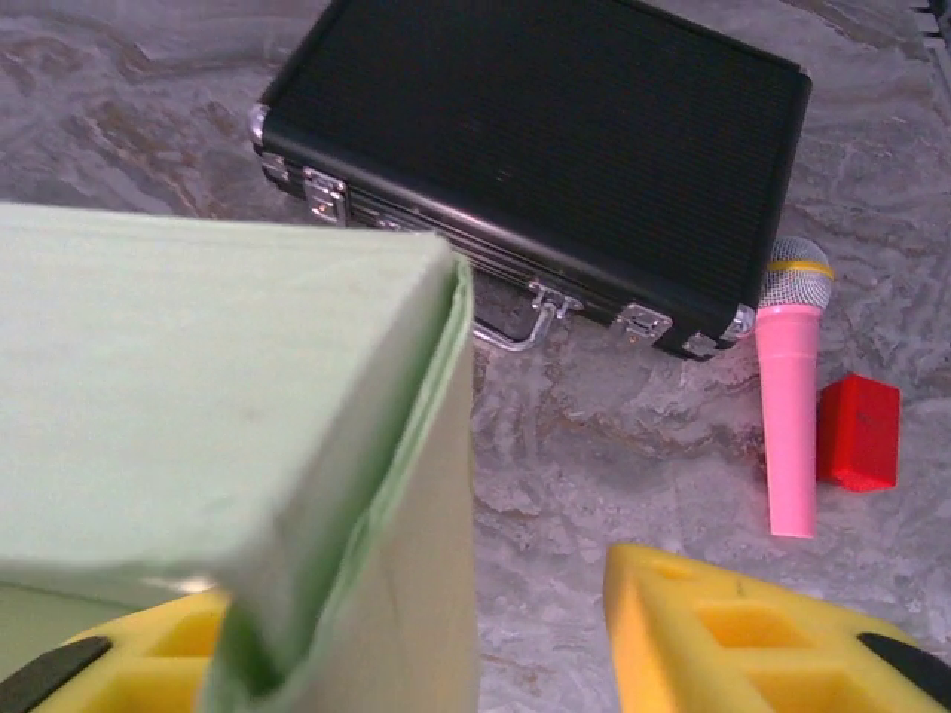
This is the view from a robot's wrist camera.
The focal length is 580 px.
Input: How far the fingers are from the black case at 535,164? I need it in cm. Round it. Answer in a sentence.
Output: Distance from the claw tips to the black case at 535,164 is estimated at 27cm.
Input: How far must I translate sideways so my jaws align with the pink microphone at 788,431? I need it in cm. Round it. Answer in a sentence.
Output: The left/right gap between the gripper fingers and the pink microphone at 788,431 measures 18cm to the right.
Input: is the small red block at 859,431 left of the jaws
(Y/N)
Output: N
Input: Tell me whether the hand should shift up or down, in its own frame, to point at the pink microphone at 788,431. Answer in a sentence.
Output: In the end effector's frame, pointing straight at the pink microphone at 788,431 requires the gripper to move down.
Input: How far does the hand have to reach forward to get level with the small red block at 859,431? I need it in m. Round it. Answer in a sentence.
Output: Along the gripper's pointing direction, the small red block at 859,431 lies ahead of the fingertips by 0.21m.
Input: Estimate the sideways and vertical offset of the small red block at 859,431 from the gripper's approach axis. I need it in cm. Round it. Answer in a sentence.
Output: The sideways and vertical offset from the gripper's axis to the small red block at 859,431 is 22cm to the right and 10cm down.
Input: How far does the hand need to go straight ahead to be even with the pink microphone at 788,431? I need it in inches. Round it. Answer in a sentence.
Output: Counting only the direction the gripper points, the pink microphone at 788,431 is ahead of the jaw tips by 8in.
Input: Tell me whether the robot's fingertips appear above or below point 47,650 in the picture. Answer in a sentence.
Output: The robot's fingertips appear above point 47,650 in the picture.
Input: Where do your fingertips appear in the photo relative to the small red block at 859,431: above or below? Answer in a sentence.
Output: In the photo, the fingertips are below the small red block at 859,431.
